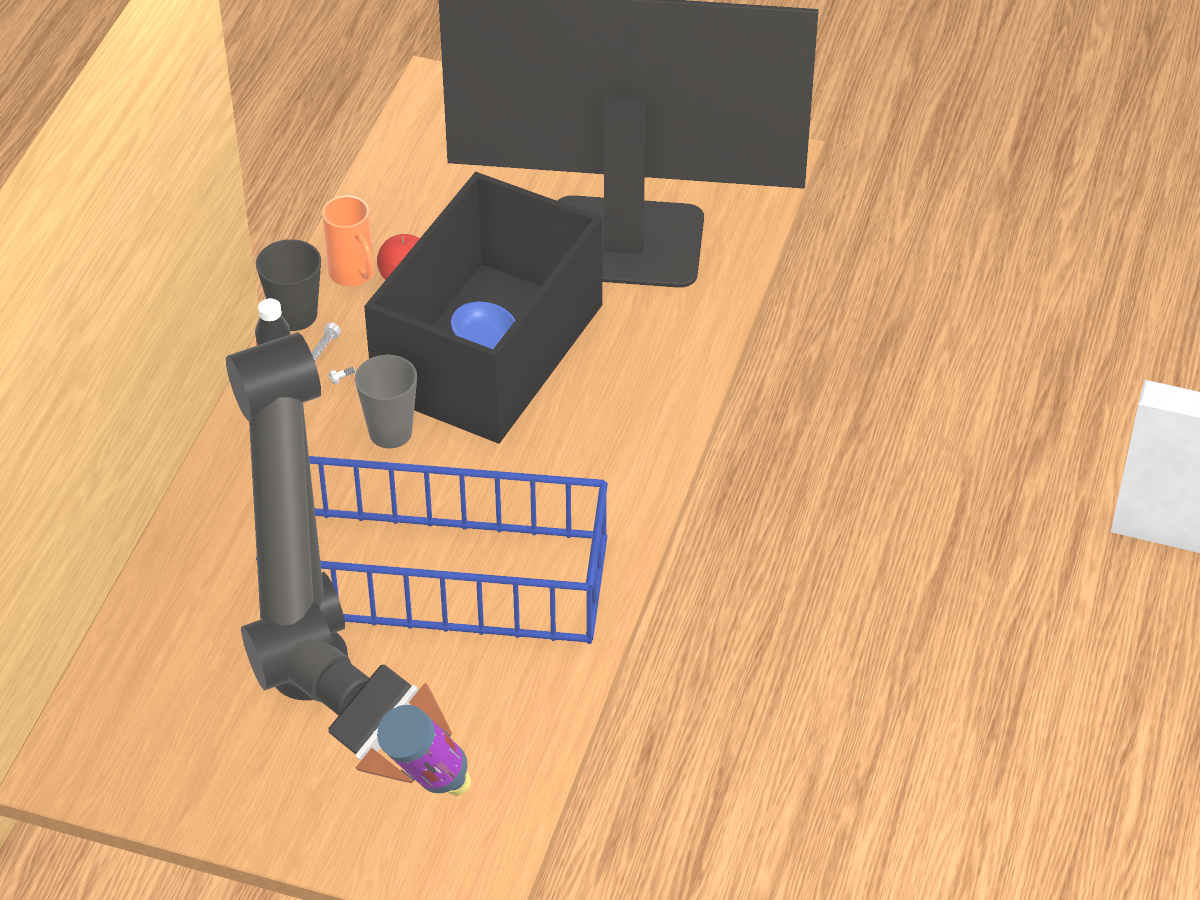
The distance of the bolt @ (x=328, y=335) from the monitor @ (x=632, y=107) is about fifty-three centimetres.
As the crow flies, the cup @ (x=292, y=279) to the spot at pixel (x=260, y=402) is eighty-eight centimetres.
The image puts the cup @ (x=292, y=279) at a depth of three hundred eighty-two centimetres.
